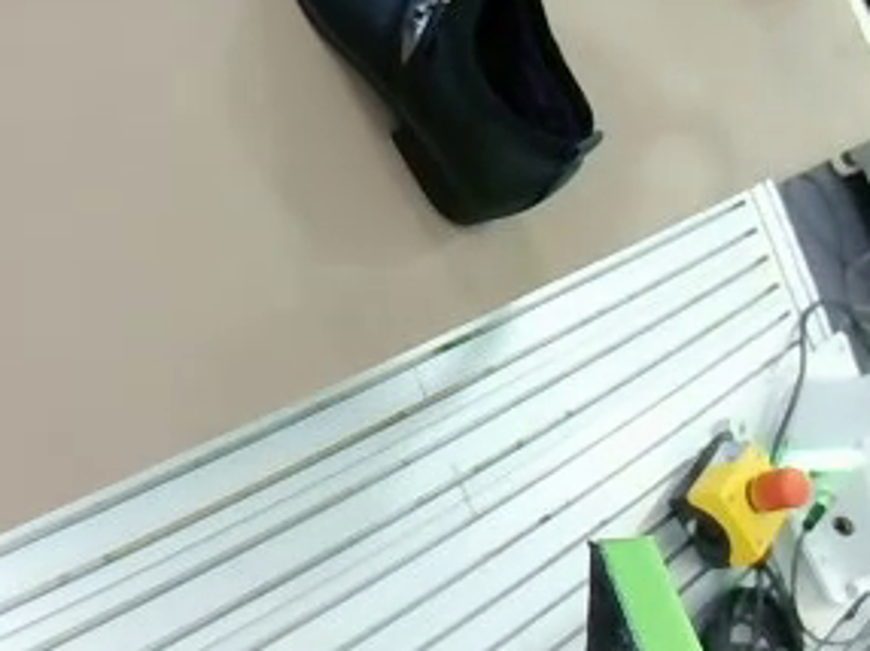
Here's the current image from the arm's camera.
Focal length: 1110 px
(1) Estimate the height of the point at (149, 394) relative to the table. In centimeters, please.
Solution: 0.0 cm.
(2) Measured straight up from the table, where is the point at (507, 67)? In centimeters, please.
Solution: 7.1 cm.
